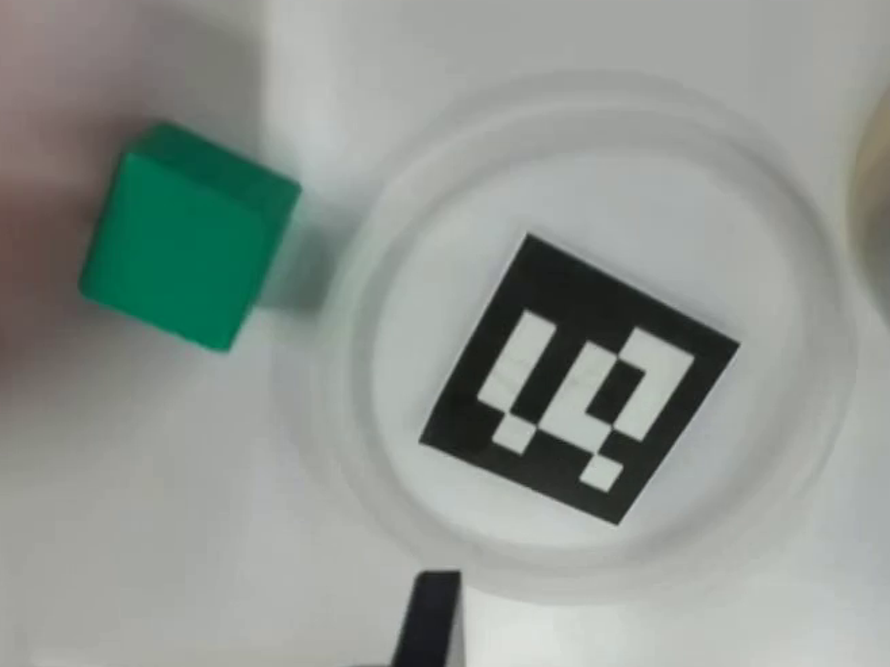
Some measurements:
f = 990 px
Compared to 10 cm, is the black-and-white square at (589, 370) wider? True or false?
False.
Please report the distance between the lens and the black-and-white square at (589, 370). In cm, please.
About 23 cm.
